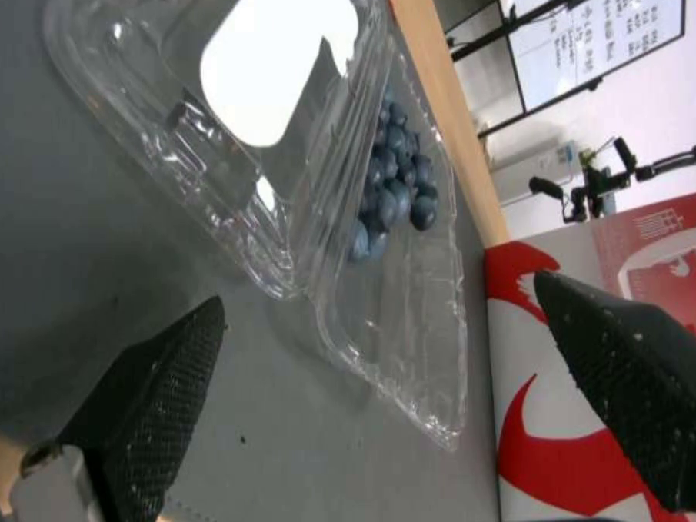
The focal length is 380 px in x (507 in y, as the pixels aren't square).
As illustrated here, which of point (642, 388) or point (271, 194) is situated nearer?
point (642, 388)

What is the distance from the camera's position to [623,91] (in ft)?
8.159

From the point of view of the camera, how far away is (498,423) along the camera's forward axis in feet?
1.407

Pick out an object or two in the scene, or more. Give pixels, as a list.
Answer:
- lid [238, 112]

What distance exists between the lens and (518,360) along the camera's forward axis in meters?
0.447

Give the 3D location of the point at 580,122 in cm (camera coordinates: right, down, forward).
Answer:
(166.8, -74.6, 267.5)

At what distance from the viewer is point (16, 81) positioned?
0.312ft

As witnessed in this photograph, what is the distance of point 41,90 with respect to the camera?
0.099 m

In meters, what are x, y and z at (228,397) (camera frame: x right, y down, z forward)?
(-0.043, 0.036, 0.132)

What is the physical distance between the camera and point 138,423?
7.1 centimetres

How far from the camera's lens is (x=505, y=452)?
0.410 m

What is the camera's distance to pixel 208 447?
0.399ft

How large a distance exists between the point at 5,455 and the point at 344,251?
150 millimetres

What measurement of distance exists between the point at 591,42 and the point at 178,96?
2.808m

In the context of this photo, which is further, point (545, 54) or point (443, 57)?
point (545, 54)

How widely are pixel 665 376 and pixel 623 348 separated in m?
0.011

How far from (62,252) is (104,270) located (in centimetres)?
1.1

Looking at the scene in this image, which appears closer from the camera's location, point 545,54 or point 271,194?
point 271,194
